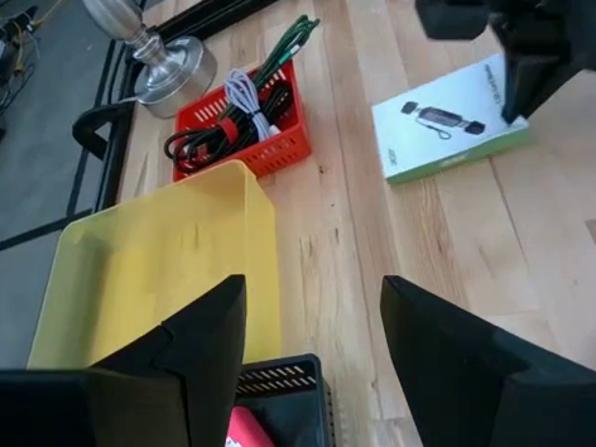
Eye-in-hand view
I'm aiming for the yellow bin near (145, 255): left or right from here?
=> left
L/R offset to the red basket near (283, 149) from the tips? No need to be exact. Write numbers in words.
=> seven millimetres left
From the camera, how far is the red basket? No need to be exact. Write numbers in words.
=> four hundred nine millimetres
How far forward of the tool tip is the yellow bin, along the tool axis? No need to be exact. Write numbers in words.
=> three hundred forty-five millimetres
